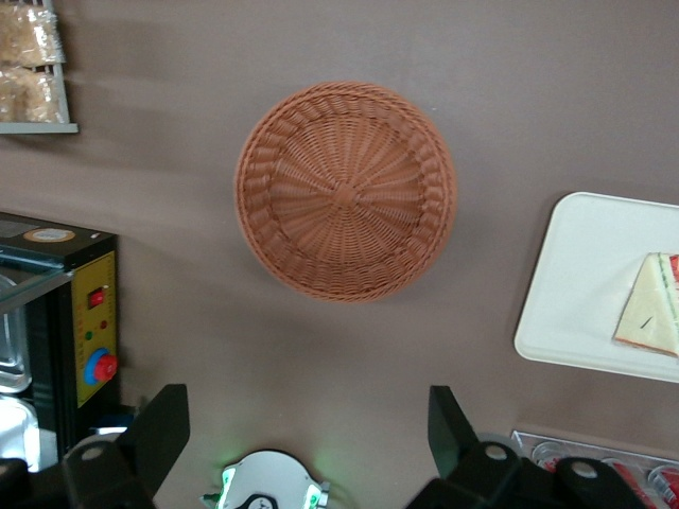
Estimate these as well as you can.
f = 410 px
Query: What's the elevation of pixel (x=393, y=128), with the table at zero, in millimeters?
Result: 18 millimeters
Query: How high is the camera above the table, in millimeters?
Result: 592 millimeters
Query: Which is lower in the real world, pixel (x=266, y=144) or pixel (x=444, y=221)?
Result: Pixel (x=266, y=144)
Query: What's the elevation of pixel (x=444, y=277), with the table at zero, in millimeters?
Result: 0 millimeters
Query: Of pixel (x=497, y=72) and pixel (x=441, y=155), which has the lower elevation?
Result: Pixel (x=497, y=72)
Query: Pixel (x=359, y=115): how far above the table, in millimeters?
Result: 17 millimeters
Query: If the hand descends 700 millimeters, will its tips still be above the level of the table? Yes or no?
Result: No
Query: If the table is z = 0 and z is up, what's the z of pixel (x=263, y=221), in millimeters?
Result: 28 millimeters
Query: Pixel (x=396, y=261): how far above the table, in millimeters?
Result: 26 millimeters
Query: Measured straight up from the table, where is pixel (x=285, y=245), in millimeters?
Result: 20 millimeters
